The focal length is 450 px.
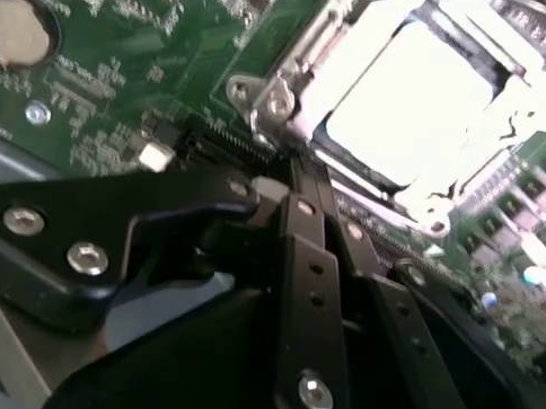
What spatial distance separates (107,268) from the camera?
74 millimetres

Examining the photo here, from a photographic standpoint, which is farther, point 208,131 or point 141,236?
point 208,131

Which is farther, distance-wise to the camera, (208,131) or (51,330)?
(208,131)

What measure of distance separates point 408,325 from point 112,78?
118 mm

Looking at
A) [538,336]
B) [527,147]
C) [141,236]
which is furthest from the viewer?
[538,336]

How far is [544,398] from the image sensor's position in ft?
0.31

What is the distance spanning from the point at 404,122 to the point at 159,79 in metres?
0.08

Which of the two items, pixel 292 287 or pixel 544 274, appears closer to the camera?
pixel 292 287

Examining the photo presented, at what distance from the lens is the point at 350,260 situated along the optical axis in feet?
0.37

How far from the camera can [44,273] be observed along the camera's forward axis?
0.224 ft

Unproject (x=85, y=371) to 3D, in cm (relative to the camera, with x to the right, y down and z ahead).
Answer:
(-2.6, 2.3, 6.1)

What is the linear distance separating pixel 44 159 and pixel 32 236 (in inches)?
3.99

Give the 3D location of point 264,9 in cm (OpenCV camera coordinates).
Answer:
(-0.3, -6.0, 13.7)

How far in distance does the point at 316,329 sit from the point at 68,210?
5.0 cm

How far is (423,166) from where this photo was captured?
0.517 ft

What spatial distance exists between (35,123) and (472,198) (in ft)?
0.54

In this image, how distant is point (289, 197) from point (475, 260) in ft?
0.35

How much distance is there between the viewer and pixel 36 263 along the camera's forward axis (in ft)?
0.23

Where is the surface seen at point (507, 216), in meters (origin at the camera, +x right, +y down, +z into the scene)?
(0.092, 0.005, 0.176)

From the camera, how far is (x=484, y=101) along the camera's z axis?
145 mm

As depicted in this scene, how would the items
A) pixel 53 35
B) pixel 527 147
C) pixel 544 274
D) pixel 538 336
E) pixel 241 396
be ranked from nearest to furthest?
1. pixel 241 396
2. pixel 53 35
3. pixel 527 147
4. pixel 544 274
5. pixel 538 336

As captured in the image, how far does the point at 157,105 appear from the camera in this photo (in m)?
0.15

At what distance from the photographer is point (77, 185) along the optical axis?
0.09 metres
